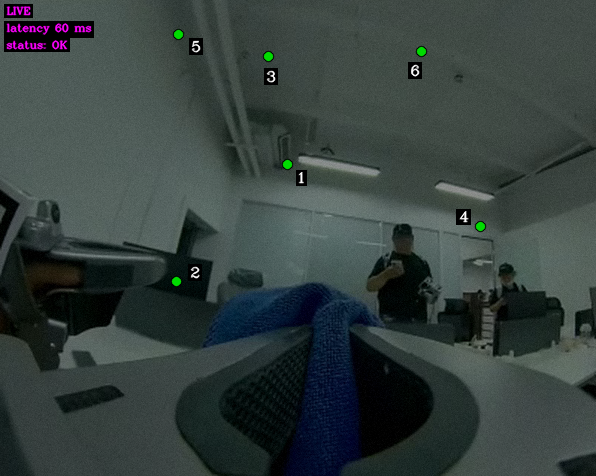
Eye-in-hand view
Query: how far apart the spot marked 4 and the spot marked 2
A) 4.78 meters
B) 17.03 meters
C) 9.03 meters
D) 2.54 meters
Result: A) 4.78 meters
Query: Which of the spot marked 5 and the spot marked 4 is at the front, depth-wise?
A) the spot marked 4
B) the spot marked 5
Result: B) the spot marked 5
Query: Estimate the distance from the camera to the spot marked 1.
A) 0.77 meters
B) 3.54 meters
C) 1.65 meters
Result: B) 3.54 meters
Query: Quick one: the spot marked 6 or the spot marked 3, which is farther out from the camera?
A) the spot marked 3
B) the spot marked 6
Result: A) the spot marked 3
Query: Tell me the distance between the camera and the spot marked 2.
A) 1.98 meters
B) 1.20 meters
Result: B) 1.20 meters
